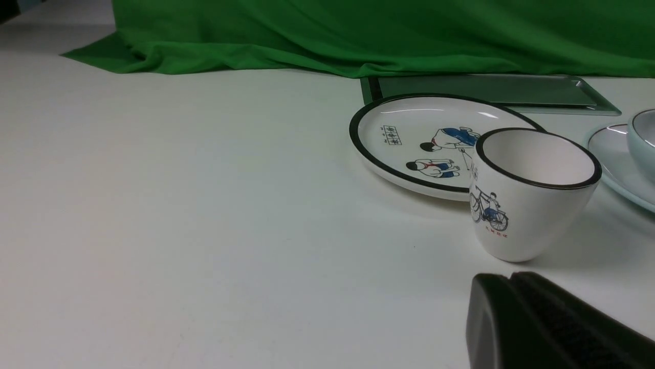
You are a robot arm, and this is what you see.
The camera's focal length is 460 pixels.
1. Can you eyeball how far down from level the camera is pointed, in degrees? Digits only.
34
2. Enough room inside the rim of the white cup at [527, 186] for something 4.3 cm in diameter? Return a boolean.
true
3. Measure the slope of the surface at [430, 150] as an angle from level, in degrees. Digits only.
0
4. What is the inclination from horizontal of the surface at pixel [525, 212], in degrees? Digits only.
80
